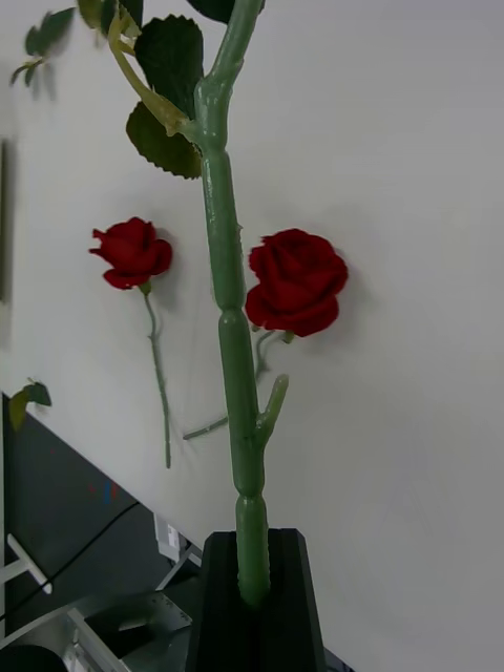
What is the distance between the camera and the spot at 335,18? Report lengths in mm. Around 341mm.
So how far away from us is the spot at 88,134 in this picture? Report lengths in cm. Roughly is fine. Approximately 57cm.
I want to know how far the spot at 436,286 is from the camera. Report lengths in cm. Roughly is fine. Approximately 32cm.
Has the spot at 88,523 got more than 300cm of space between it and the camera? No
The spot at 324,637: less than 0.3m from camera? No
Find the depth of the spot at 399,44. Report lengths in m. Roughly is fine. I'd estimate 0.31m.
